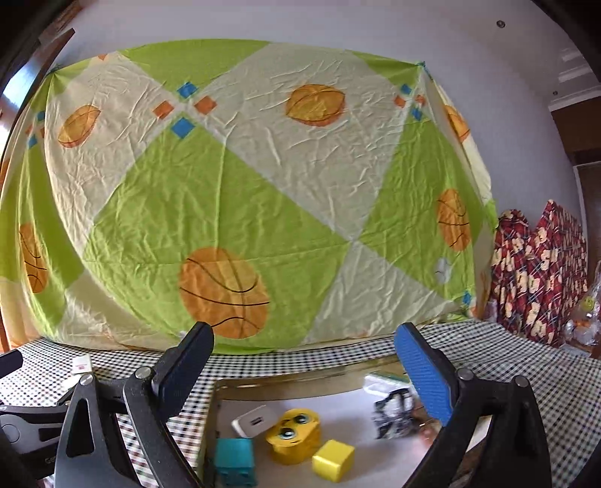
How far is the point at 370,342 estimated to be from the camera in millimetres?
437

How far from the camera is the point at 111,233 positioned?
30.9 cm

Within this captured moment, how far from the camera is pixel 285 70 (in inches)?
15.31

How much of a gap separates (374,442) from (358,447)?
0.018m

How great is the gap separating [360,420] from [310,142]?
0.454 meters

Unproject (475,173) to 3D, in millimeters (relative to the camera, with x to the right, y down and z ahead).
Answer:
(526, -257, 524)

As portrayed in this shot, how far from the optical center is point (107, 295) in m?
0.327

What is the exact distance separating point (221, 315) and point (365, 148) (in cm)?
42.8

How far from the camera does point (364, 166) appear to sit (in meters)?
0.432

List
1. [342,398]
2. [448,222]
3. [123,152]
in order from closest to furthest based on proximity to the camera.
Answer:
[342,398]
[123,152]
[448,222]

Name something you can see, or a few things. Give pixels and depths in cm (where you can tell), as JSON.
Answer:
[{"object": "white adapter", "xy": [255, 420], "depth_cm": 16.6}, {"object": "yellow cube", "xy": [333, 464]}, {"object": "yellow face toy", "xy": [295, 434], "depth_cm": 16.5}, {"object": "teal block", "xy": [233, 462]}]

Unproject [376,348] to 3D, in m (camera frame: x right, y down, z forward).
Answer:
(0.144, 0.175, 0.411)

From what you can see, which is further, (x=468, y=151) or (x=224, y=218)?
(x=468, y=151)

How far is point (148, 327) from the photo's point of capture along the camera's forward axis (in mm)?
354

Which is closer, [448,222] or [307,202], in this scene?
[307,202]

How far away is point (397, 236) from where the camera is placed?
0.449m

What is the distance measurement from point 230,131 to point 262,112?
0.251ft

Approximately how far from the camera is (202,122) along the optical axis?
34.9 cm
